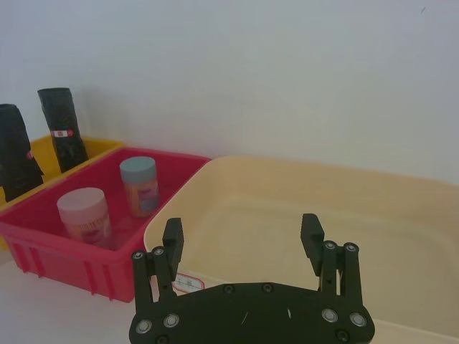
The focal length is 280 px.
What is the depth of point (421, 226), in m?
0.385
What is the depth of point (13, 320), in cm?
27.4
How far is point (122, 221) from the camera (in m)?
0.410
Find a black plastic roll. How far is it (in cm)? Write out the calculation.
Pixel: (58, 107)
Edge pixels: (50, 131), (76, 124)
Size in the image = sqrt((76 - 50)**2 + (131 - 124)**2) = 27 px
Real size ~ 4.2 cm
Depth = focal length * real size / size in the image = 280 * 4.2 / 27 = 43.6 cm
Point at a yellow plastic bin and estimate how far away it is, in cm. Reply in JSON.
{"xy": [50, 166], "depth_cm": 52.5}
